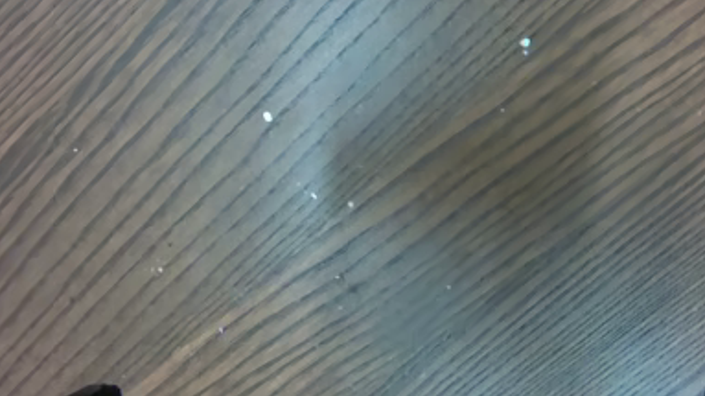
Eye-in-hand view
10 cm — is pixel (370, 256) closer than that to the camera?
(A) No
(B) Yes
(A)
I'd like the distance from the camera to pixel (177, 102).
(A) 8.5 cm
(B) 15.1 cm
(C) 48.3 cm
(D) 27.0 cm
(D)
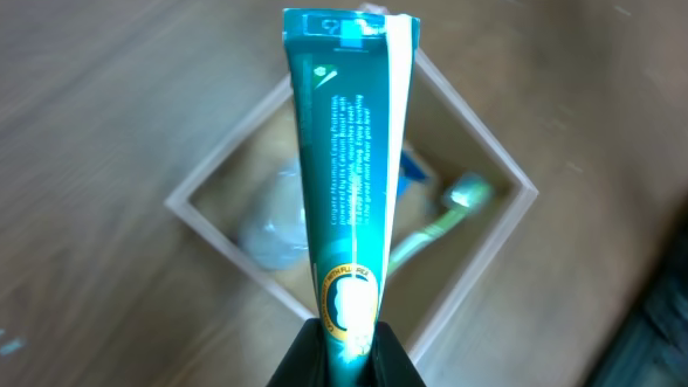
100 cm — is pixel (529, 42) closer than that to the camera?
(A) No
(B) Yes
(B)
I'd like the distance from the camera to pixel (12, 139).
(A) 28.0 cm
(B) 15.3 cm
(A)
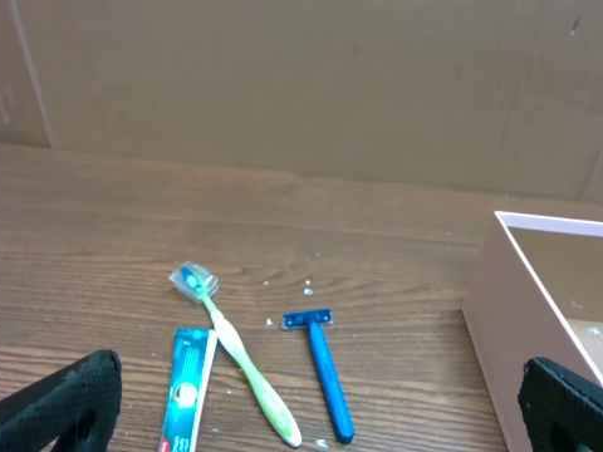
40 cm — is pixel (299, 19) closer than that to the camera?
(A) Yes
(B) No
(B)
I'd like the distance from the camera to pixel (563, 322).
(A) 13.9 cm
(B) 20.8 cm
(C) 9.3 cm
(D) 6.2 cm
(B)
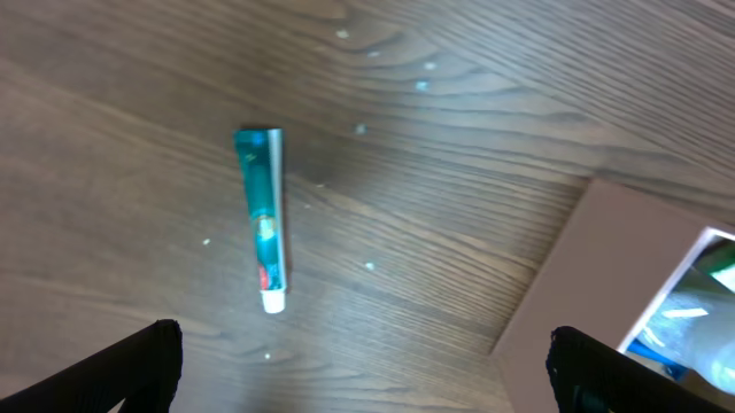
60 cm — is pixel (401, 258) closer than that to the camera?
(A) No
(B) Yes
(B)
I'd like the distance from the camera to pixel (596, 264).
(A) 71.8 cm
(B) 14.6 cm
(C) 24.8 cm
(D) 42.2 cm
(C)
